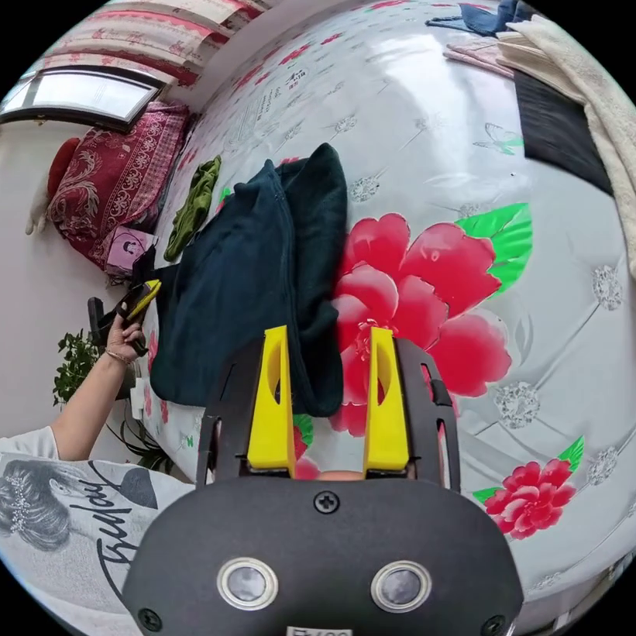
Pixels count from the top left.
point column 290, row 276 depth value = 7.9 inches.
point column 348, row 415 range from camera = 7.0 inches.
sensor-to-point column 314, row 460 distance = 7.7 inches.
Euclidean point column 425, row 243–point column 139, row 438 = 62.8 inches.
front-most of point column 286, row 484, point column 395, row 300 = Point column 286, row 484.
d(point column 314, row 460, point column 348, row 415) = 2.8 inches.
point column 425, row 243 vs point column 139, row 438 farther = Point column 139, row 438.
